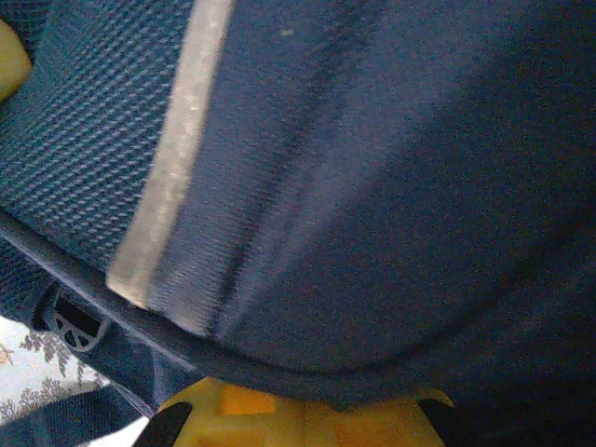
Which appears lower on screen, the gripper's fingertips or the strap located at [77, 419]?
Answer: the strap located at [77, 419]
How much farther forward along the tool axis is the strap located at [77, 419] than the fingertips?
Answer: about 5.1 cm
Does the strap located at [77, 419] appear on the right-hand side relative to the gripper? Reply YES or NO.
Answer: NO
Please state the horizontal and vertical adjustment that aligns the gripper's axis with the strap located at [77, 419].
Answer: 11.1 cm to the left, 9.1 cm down
